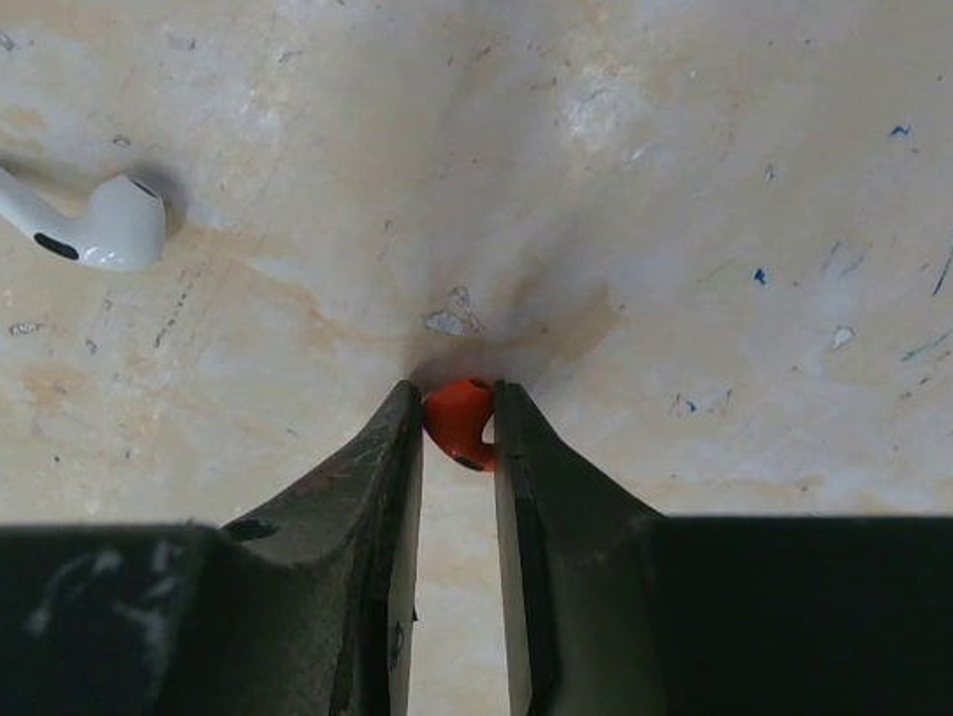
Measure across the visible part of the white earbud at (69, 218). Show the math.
True size ≈ 2.7 cm
Opposite edges: (1, 213), (164, 227)
Apparent size = sqrt((164 - 1)^2 + (227 - 213)^2) = 164 px
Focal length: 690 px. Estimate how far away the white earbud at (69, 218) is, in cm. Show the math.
Depth = focal length * true size / apparent size = 690 * 2.7 / 164 = 11.4 cm
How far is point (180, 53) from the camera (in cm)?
11.2
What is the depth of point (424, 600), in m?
0.189
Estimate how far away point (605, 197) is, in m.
0.128
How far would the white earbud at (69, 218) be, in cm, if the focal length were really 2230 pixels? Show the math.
Depth = focal length * true size / apparent size = 2230 * 2.7 / 164 = 36.7 cm
